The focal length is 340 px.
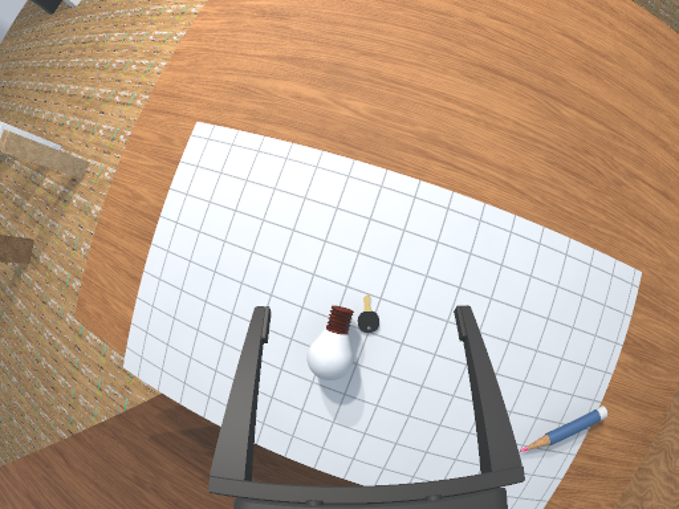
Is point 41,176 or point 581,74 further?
point 41,176

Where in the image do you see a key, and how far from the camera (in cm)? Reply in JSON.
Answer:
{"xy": [368, 317], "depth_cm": 37.4}

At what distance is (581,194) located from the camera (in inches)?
13.73

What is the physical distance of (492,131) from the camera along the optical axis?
37.0 cm

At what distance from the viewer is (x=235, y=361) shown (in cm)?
39.5

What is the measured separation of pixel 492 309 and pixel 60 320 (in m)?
1.860

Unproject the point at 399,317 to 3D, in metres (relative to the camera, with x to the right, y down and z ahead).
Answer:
(0.068, 0.071, 0.372)

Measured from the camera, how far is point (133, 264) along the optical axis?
0.427m

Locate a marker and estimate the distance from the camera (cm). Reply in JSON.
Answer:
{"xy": [569, 428], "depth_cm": 31.5}

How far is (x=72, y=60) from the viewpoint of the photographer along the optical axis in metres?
1.411

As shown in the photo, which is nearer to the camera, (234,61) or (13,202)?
(234,61)

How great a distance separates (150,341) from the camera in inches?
16.34

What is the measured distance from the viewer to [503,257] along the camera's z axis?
360mm

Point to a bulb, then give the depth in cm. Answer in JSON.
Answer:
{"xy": [333, 347], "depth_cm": 33.6}

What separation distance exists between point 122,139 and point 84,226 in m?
0.448

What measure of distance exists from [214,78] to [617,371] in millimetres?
710

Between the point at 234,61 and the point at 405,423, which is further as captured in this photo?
the point at 234,61

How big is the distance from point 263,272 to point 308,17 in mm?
380

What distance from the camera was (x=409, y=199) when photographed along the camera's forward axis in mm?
379

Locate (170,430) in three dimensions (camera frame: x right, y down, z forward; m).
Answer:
(-0.424, 0.441, 0.688)
